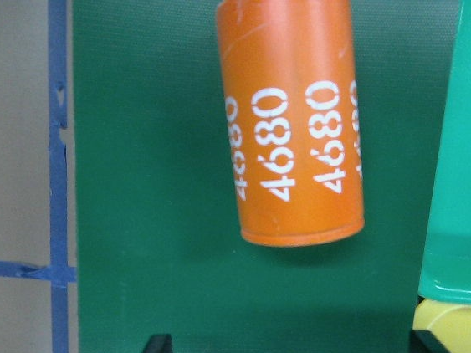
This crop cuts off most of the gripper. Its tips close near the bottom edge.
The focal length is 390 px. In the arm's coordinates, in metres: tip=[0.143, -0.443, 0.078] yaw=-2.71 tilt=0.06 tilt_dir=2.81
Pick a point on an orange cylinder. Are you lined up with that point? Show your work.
Orange cylinder: at (286, 52)
Where the gripper would land: (285, 327)
Gap right in the image ≈ -0.004 m
Gap up in the image ≈ 0.110 m
Image right, in the arm's axes = (cos(yaw), sin(yaw)) = (cos(-2.71), sin(-2.71)) = (-0.908, -0.418)
Image up, in the arm's axes = (-sin(yaw), cos(yaw)) = (0.418, -0.908)
Move = gap right × image right + gap up × image up = -0.004 × (-0.908, -0.418) + 0.110 × (0.418, -0.908) = (0.050, -0.098) m
Target = tip + move = (0.143, -0.443) + (0.050, -0.098) = (0.193, -0.541) m
Length of the move = √(0.050² + (-0.098)²) = 0.110 m
Lined up (within 0.02 m)? 0.110 ≥ 0.02, so no
